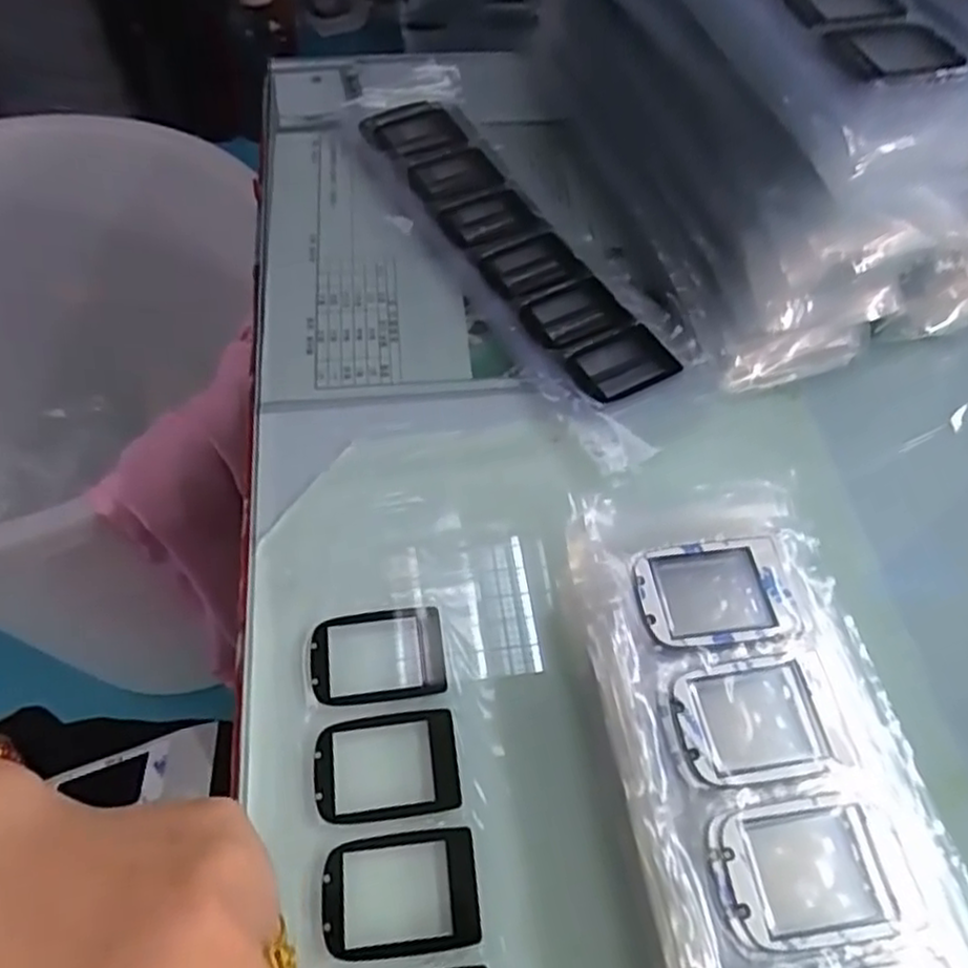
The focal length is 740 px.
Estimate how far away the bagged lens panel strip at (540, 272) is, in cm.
40.8
